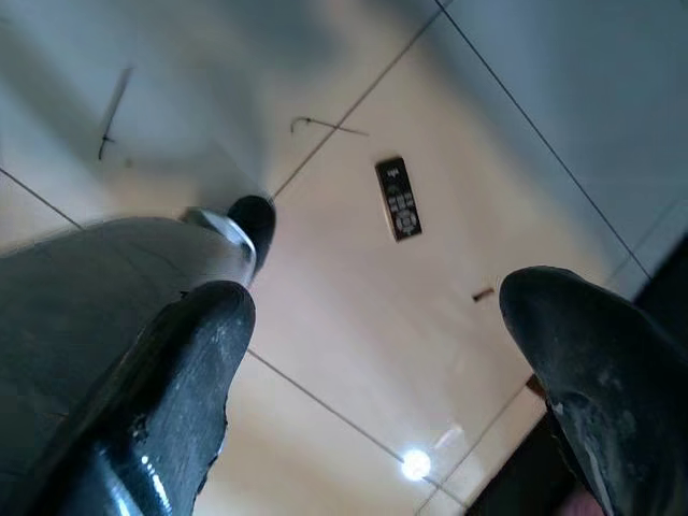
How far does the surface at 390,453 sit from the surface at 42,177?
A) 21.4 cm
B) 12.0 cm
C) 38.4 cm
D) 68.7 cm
D) 68.7 cm
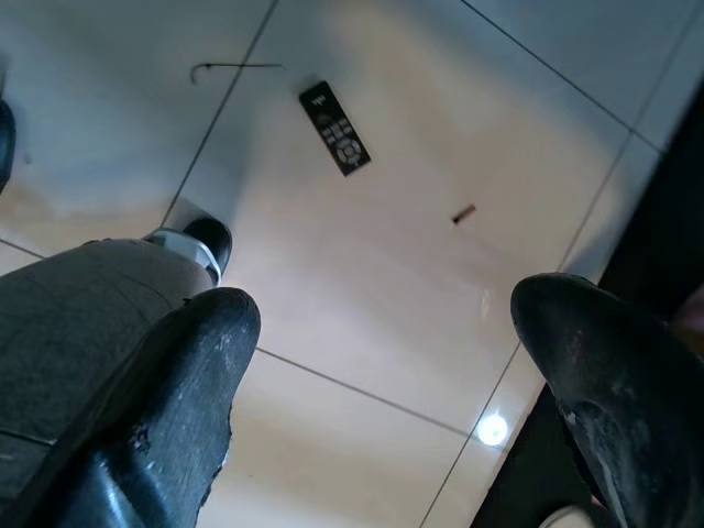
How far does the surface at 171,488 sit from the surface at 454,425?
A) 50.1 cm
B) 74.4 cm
B) 74.4 cm
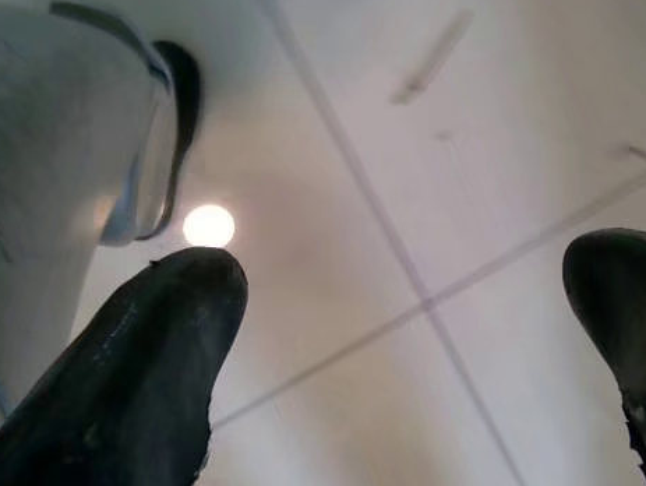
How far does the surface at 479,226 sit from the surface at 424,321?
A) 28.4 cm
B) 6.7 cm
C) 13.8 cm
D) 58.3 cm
C) 13.8 cm
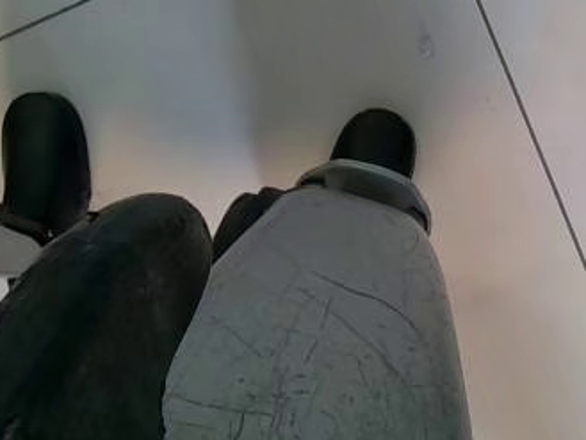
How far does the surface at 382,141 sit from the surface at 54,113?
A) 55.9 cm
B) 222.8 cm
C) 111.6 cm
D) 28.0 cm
D) 28.0 cm
